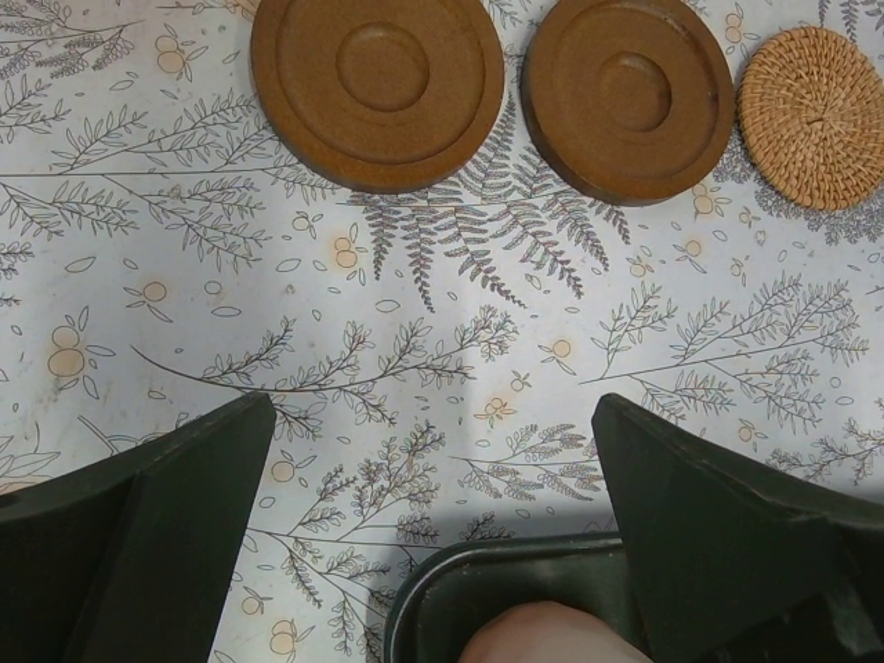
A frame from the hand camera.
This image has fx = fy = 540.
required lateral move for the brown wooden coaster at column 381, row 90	Left
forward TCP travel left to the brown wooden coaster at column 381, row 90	0.152m
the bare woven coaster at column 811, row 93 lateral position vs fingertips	Right by 0.199m
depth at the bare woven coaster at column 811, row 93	0.282m
